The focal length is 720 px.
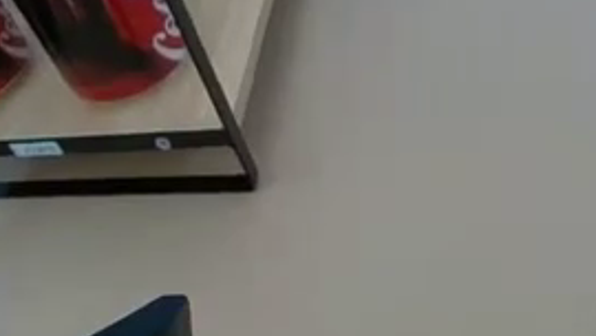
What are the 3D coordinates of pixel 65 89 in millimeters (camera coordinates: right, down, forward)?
(-118, -39, 371)

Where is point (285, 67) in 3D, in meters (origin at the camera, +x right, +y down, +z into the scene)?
(-0.007, -0.057, 0.415)

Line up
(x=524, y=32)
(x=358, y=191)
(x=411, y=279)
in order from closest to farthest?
1. (x=411, y=279)
2. (x=358, y=191)
3. (x=524, y=32)

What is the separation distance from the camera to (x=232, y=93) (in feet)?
1.13

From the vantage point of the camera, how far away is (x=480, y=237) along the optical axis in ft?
1.03

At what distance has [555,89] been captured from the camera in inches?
14.19

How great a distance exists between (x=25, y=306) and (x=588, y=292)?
26.0 centimetres

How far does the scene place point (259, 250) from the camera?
0.34 meters

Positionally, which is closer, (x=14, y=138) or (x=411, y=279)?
(x=411, y=279)

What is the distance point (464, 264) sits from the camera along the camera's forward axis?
309 mm

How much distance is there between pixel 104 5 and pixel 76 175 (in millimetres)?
119

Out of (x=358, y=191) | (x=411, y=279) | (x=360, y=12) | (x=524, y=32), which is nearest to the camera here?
(x=411, y=279)

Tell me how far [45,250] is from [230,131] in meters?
0.12

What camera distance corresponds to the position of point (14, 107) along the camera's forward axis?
37.4cm

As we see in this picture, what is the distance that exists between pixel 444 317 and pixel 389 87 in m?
0.14

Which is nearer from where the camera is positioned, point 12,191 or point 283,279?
point 283,279

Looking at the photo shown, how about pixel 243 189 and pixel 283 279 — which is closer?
pixel 283 279

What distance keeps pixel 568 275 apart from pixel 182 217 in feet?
0.61

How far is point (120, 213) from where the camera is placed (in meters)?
0.38

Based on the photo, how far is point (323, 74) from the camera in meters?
0.41

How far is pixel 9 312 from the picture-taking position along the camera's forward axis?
350 millimetres

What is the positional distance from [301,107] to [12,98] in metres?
0.15

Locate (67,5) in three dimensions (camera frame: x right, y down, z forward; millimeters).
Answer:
(-97, -68, 311)
